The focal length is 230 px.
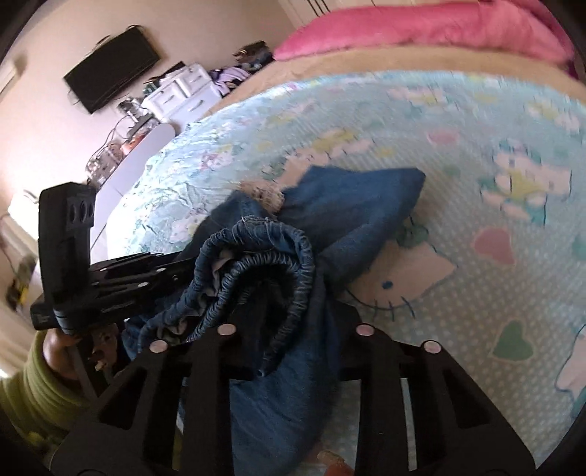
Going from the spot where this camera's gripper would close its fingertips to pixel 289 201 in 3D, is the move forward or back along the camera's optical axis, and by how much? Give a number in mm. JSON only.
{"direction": "forward", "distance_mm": 62}

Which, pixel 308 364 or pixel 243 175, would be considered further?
pixel 243 175

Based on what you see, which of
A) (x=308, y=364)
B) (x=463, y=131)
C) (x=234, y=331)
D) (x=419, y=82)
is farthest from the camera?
(x=419, y=82)

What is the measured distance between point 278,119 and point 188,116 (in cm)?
145.8

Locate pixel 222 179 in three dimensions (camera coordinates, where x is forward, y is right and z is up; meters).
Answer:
(0.333, -0.107, 0.083)

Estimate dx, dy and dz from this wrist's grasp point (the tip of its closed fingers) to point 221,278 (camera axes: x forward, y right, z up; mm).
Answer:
(4, -45, 9)

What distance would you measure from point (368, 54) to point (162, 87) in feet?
4.95

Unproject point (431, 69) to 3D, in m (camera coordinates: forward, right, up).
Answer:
(0.274, 0.257, 0.302)

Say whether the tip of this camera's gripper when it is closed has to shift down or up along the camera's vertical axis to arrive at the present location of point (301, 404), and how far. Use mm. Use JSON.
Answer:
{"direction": "down", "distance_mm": 48}

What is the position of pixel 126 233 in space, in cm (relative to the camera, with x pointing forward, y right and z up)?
(44.0, -39.8, 0.0)

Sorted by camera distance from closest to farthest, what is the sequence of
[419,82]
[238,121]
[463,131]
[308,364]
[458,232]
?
1. [308,364]
2. [458,232]
3. [463,131]
4. [419,82]
5. [238,121]

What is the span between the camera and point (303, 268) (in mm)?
114

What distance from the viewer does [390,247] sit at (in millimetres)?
138

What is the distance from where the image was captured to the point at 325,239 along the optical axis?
14.3cm

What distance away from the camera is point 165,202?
16.12 inches

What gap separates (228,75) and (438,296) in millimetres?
2098

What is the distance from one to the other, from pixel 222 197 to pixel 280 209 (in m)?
0.14

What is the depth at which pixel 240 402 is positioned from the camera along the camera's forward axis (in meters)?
0.10

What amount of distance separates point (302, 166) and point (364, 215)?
0.13m

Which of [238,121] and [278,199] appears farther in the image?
[238,121]

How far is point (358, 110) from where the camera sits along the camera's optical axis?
0.27 m

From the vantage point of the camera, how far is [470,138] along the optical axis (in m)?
0.16

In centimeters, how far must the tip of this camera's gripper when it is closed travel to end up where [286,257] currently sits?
2.4

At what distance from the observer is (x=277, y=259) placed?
12.3 centimetres

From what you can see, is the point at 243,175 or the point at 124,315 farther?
the point at 243,175

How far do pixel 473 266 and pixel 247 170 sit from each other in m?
0.29

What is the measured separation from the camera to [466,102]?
18.6 cm
